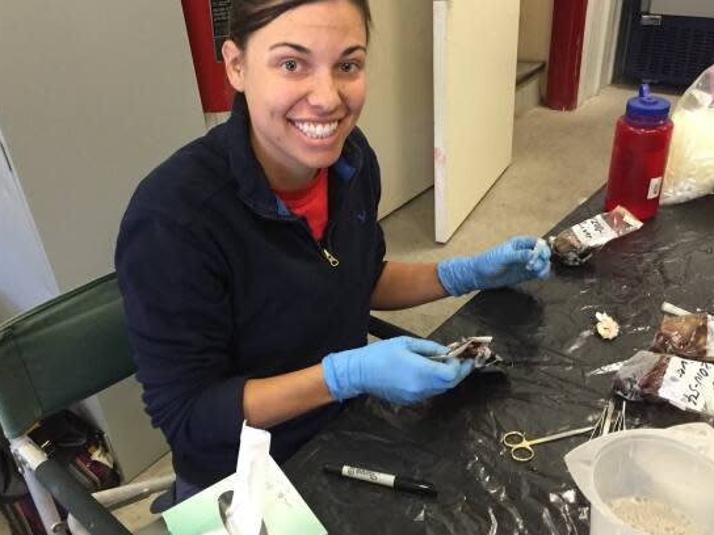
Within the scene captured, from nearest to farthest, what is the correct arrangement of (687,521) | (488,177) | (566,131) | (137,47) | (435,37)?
(687,521)
(137,47)
(435,37)
(488,177)
(566,131)

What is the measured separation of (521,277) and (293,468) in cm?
49

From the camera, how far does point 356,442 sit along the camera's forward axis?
789mm

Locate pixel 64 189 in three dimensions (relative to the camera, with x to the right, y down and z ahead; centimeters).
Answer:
(-59, -16, 137)

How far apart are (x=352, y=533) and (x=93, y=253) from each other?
1005 mm

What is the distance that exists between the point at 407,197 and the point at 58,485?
2143 mm

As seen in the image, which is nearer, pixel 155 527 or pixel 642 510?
pixel 642 510

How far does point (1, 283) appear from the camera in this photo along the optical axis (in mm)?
1644

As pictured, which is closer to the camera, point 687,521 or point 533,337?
point 687,521

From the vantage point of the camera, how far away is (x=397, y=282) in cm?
121

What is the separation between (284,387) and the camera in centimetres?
87

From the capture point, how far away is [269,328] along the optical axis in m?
0.96

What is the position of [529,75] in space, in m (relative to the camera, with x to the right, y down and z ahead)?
(0.89, -0.99, 3.47)

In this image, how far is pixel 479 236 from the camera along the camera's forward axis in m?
2.54

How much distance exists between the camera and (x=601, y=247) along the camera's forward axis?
1140mm

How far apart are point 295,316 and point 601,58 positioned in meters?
3.22

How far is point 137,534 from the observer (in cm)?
104

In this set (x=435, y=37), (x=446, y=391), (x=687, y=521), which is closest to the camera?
(x=687, y=521)

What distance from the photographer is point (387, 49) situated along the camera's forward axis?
2.38 meters

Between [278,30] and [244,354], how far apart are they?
0.44 meters

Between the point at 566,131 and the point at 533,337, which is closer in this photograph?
the point at 533,337

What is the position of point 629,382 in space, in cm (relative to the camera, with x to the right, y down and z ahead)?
(33, 14, 82)

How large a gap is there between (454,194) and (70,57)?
1.48m
